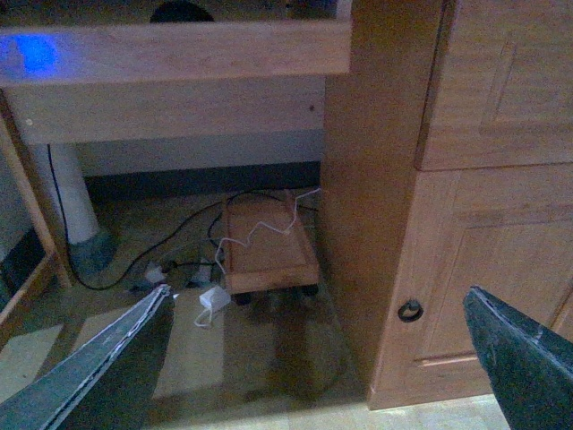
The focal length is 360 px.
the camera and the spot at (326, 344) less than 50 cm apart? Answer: no
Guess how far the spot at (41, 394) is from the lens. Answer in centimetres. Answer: Somewhere near 6.2 cm.
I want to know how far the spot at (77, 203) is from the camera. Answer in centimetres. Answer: 108.1 cm from the camera.
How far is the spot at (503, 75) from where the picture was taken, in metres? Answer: 0.396 m from the camera.
